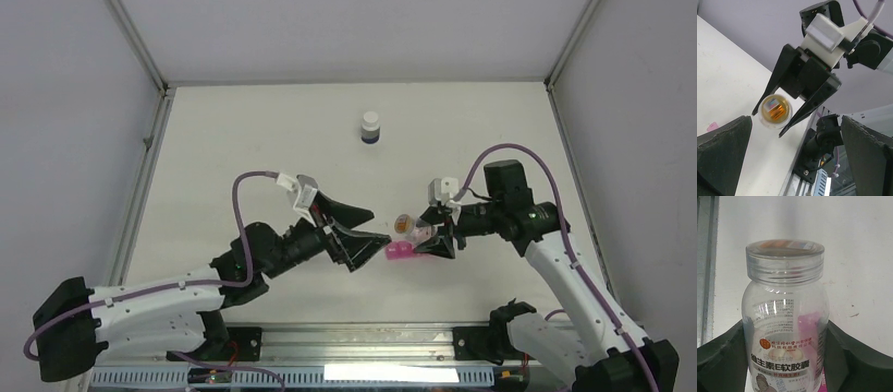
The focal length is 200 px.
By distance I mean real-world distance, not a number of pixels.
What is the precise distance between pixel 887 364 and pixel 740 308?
0.938ft

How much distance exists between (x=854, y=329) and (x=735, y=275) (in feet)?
0.72

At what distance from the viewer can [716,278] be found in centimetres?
34.1

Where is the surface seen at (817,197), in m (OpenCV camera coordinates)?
(0.045, -0.194, 0.404)

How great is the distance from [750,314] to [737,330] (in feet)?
0.07

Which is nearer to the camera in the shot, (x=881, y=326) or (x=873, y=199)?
(x=881, y=326)

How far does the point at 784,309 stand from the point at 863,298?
0.27 metres

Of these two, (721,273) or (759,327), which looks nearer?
(759,327)

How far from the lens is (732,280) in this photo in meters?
0.34

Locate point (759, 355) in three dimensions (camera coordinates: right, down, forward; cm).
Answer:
(-1.9, 3.2, 10.2)

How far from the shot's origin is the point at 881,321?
0.32 meters

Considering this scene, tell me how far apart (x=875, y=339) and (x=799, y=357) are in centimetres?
25.1

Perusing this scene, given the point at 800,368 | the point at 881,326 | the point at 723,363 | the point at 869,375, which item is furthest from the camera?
the point at 881,326

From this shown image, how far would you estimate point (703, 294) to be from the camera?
0.34 m

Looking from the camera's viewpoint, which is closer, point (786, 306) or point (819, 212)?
point (786, 306)

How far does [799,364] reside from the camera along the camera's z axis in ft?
0.33

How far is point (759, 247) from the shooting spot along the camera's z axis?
0.305 feet

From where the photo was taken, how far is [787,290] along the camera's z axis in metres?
0.09

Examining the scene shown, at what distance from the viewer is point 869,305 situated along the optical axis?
0.33m

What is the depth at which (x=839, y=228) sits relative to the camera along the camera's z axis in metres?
0.38

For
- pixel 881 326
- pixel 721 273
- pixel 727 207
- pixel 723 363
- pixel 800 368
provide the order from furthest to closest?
pixel 727 207 → pixel 721 273 → pixel 881 326 → pixel 800 368 → pixel 723 363

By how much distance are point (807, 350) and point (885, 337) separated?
25.8 centimetres

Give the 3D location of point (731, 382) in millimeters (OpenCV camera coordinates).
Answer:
(-30, 42, 93)
